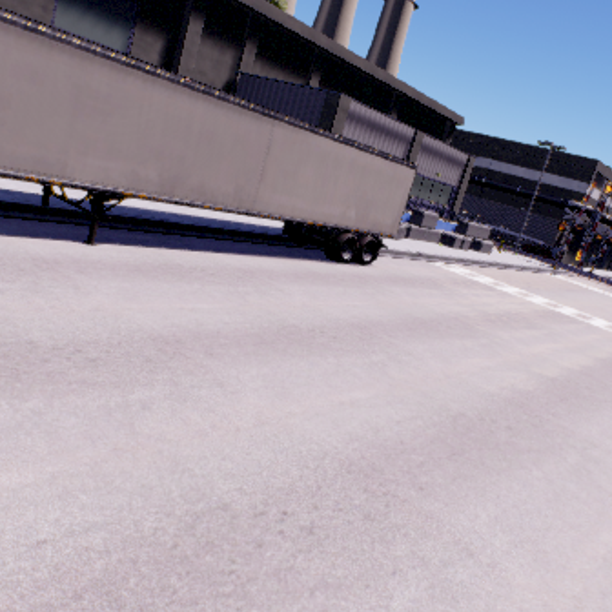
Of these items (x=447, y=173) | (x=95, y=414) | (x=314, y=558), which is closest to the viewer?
(x=314, y=558)

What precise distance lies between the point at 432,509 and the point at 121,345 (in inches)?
185

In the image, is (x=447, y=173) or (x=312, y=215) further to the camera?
(x=447, y=173)

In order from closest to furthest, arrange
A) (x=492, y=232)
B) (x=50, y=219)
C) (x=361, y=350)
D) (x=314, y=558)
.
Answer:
(x=314, y=558) < (x=361, y=350) < (x=50, y=219) < (x=492, y=232)

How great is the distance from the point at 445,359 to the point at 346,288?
495 centimetres

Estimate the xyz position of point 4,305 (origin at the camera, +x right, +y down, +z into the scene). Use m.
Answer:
(-4.17, -0.04, 8.56)

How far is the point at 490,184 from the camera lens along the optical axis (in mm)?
61613

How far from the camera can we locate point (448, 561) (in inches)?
212

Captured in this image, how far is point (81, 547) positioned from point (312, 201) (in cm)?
1418

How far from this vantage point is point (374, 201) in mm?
19934

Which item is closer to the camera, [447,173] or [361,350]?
[361,350]

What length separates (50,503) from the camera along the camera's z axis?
4.84 meters

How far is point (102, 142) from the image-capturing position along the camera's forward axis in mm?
12292

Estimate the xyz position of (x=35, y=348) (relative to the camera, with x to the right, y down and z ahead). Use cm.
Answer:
(-327, 50, 747)

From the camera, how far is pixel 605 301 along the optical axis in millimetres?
34841

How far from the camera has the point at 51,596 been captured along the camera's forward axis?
4.00m

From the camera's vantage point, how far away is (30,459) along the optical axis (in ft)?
17.4

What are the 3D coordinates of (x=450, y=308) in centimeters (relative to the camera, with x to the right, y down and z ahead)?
(457, 5, 1779)

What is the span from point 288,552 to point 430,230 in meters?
33.1

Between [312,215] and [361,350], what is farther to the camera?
[312,215]

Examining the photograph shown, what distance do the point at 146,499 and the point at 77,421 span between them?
4.61ft

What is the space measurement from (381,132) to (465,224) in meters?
10.6

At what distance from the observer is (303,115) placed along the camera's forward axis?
3136 centimetres
